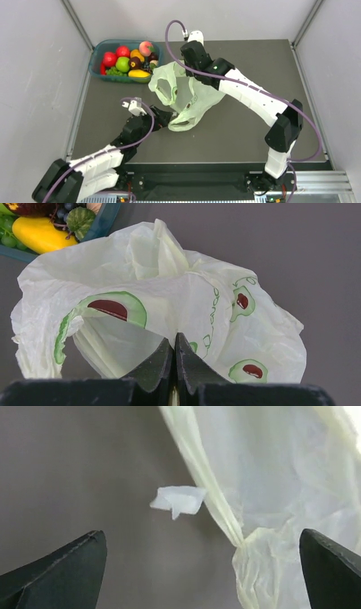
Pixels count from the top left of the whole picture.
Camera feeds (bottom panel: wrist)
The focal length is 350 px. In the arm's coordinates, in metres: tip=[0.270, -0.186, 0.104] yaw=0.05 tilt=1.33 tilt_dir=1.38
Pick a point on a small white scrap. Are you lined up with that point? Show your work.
Small white scrap: pixel (177, 500)
Going straight down, the gripper lands at: (98, 564)
Gap right in the image ≈ 0.054 m
Gap up in the image ≈ 0.053 m
Image right, in the arm's axes = (cos(yaw), sin(yaw)) = (cos(0.05), sin(0.05)) = (0.999, 0.050)
Image up, in the arm's axes = (-sin(yaw), cos(yaw)) = (-0.050, 0.999)
Move = gap right * image right + gap up * image up = 0.054 * (0.999, 0.050) + 0.053 * (-0.050, 0.999) = (0.051, 0.056) m
New position = tip + move = (0.270, -0.186) + (0.051, 0.056) = (0.321, -0.130) m
Length of the move = sqrt(0.051^2 + 0.056^2) = 0.076 m
Lined up (within 0.02 m)? 0.076 >= 0.02, so no
